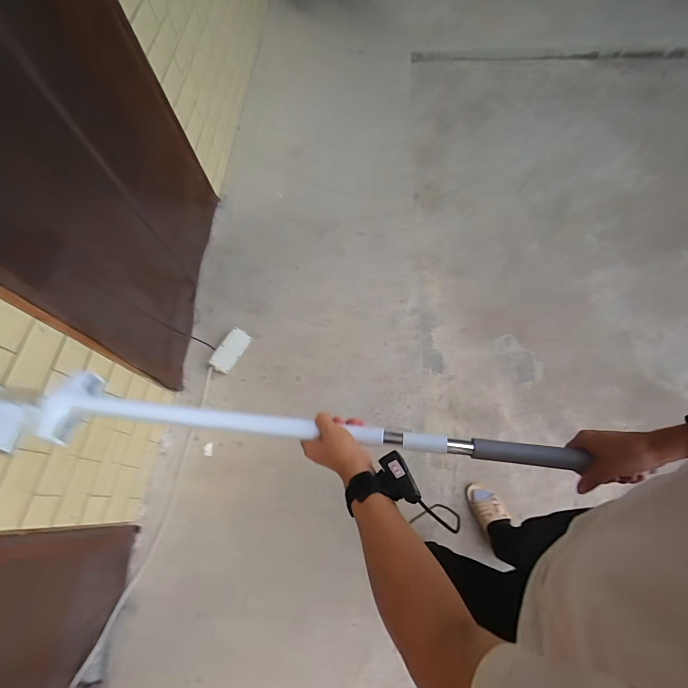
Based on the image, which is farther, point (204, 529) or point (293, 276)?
point (293, 276)

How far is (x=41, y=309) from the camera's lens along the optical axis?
36.44 inches

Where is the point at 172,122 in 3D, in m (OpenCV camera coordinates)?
(-0.720, -0.933, 1.512)

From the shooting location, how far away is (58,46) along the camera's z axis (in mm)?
1147

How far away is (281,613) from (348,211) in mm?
1779

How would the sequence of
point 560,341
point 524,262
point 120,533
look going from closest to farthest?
point 120,533, point 560,341, point 524,262

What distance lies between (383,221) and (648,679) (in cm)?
191.8

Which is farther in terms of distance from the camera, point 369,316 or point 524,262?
point 524,262

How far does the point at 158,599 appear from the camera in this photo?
1.227 m

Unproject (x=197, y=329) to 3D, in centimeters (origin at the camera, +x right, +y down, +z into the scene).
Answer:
(-66.8, -6.8, 164.7)

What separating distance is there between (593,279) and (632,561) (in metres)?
1.908

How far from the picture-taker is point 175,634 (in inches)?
46.98

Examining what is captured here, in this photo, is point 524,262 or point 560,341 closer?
point 560,341

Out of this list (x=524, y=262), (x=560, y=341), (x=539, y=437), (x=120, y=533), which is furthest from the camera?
(x=524, y=262)

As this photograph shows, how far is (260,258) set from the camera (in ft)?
5.972

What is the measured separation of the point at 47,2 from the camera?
1087mm

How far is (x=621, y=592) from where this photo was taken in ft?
0.843

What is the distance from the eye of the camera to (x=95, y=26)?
3.813 feet

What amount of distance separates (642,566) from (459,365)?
1.377 metres

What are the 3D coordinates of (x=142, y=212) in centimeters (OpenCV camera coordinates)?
(-79.7, -52.2, 142.3)

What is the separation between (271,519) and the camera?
132.1 cm

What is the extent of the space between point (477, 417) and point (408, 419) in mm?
292

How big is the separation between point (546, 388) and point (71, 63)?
84.26 inches
